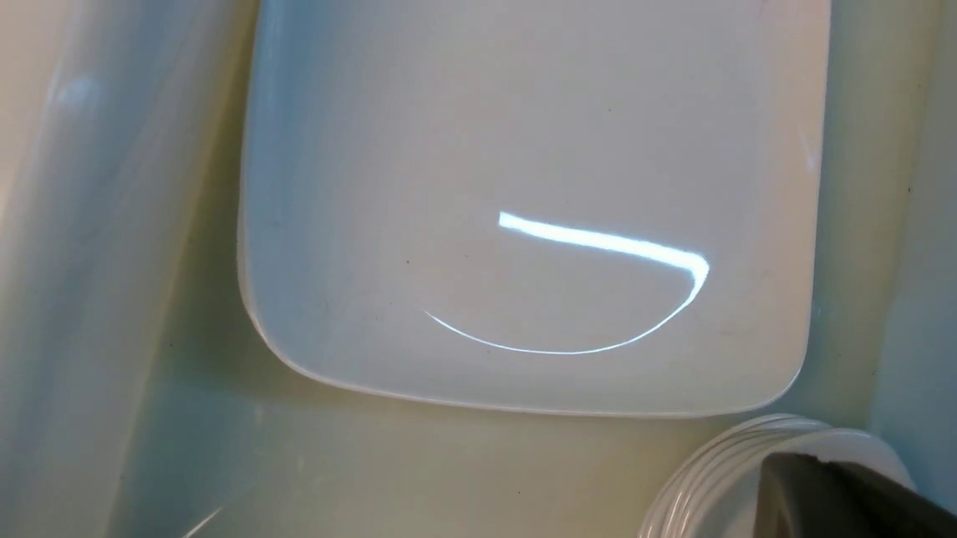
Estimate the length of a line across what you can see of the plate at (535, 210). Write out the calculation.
True span: about 24.4 cm
Opposite edges: (240, 199), (816, 209)
Span in the image = sqrt((816 - 240)^2 + (209 - 199)^2) = 576 px
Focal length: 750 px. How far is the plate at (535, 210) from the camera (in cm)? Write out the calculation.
Distance from the camera = focal length * true span / span in the image = 750 * 24.4 / 576 = 31.8 cm
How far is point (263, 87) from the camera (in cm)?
27.1
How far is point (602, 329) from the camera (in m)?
0.321
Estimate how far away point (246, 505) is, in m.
0.301
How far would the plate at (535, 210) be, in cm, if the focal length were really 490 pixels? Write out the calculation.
Distance from the camera = focal length * true span / span in the image = 490 * 24.4 / 576 = 20.8 cm
